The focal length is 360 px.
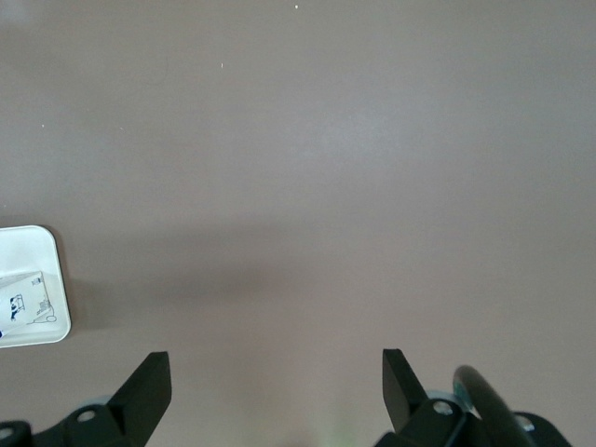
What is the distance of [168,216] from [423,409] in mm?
603

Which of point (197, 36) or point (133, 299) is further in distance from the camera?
point (133, 299)

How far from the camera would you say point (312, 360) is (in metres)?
0.687

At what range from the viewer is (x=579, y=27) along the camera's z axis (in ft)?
1.972

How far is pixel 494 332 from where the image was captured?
0.683 m

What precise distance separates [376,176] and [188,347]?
47.2 cm

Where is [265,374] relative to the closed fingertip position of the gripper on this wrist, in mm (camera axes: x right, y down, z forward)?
(-55, 228, 527)

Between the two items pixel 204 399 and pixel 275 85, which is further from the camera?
pixel 204 399

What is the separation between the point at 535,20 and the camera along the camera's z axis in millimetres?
599

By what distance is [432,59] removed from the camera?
23.88 inches

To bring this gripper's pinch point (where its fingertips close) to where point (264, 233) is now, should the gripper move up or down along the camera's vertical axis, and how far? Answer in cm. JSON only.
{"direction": "up", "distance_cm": 4.5}

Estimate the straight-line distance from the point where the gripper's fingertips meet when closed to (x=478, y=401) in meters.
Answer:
0.126

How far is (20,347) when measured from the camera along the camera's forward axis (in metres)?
0.676

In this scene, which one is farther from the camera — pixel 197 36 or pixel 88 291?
pixel 88 291

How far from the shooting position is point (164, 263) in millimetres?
654

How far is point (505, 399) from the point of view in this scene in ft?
2.310

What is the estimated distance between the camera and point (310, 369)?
69.0 cm

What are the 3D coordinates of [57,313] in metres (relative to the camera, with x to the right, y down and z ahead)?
(-0.448, 0.163, 0.657)

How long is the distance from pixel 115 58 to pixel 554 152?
778 millimetres

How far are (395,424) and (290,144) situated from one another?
1.778ft

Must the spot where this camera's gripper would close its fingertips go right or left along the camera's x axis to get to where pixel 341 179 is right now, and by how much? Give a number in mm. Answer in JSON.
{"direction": "right", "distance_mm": 83}

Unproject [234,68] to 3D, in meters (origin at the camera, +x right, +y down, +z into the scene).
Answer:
(-0.112, -0.264, 0.606)

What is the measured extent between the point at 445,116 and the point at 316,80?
0.762 feet

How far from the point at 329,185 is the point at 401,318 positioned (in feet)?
0.937

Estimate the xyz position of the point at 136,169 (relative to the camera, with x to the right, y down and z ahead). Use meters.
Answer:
(-0.287, -0.096, 0.629)
